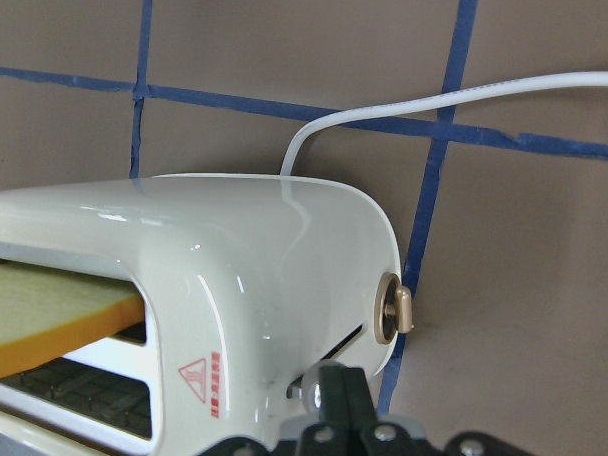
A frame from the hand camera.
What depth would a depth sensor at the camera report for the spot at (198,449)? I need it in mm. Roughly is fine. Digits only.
171
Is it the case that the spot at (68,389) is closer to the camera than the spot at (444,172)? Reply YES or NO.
YES.
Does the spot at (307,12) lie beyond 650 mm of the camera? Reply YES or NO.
NO.
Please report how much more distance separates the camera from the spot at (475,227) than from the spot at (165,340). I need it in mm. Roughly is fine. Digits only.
98
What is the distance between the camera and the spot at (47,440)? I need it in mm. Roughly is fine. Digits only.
217
